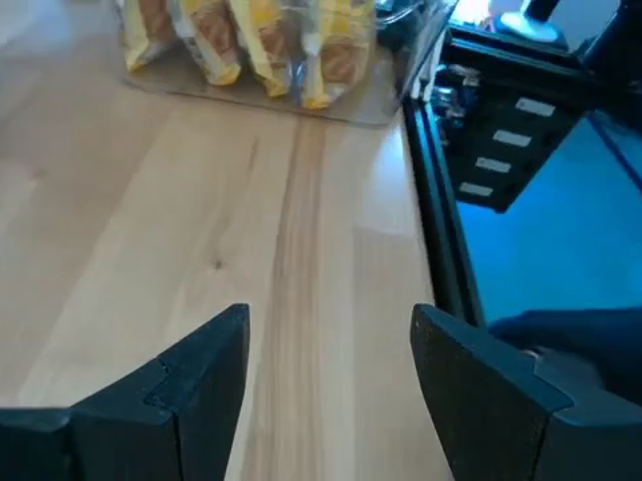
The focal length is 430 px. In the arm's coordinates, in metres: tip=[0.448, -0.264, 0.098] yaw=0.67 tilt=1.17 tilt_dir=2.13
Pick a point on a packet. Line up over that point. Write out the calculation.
Packet: at (194, 24)
Spot straight below the gripper: (251, 465)
Gap right in the image ≈ -0.073 m
Gap up in the image ≈ 0.275 m
Image right, in the arm's axes = (cos(yaw), sin(yaw)) = (cos(0.67), sin(0.67)) = (0.784, 0.621)
Image up, in the arm's axes = (-sin(yaw), cos(yaw)) = (-0.621, 0.784)
Move = gap right × image right + gap up × image up = -0.073 × (0.784, 0.621) + 0.275 × (-0.621, 0.784) = (-0.228, 0.170) m
Goal = tip + move = (0.448, -0.264) + (-0.228, 0.170) = (0.220, -0.094) m
Distance to move = √((-0.228)² + 0.170²) = 0.284 m
Lined up before moving (within 0.02 m)? 0.284 ≥ 0.02, so no
